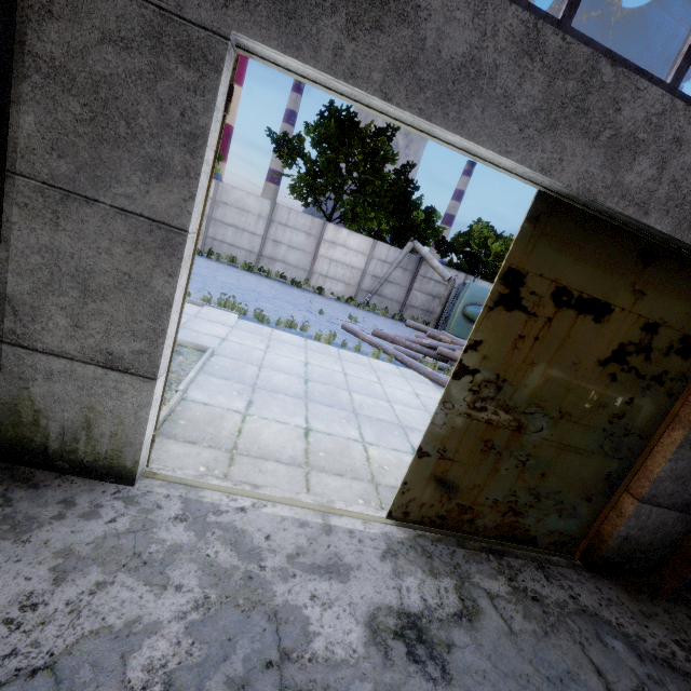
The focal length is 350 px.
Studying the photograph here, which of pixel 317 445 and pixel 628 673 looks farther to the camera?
pixel 317 445

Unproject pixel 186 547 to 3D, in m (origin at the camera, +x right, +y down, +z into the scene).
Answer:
(-1.38, 1.75, 2.99)

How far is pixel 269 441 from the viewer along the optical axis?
4996 millimetres

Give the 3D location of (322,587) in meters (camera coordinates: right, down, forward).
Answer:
(-0.21, 2.16, 3.08)

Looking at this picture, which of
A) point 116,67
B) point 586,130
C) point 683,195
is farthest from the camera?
point 683,195

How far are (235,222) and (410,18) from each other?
17446 mm

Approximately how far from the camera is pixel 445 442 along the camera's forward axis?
12.8ft

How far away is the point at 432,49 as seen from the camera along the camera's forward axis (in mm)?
2518

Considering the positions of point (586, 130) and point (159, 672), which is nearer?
point (159, 672)

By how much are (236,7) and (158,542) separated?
410 cm

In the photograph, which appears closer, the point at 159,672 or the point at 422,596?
the point at 159,672

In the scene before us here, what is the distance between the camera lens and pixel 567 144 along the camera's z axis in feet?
9.27

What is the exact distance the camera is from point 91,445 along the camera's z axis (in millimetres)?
3193

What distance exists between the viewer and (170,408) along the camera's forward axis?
4.67 metres

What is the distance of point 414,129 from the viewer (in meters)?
2.81

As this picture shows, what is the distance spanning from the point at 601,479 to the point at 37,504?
5984mm

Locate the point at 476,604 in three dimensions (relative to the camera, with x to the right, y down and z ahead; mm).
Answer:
(1319, 2599, 3473)

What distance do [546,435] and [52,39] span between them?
5.53 metres

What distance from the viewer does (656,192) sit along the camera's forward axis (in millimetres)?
3035

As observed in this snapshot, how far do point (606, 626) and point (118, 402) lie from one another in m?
5.55

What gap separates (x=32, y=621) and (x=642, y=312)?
5.73 meters

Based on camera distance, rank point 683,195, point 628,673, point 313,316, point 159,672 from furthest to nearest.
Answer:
point 313,316, point 628,673, point 683,195, point 159,672

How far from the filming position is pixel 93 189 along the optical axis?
2557 millimetres
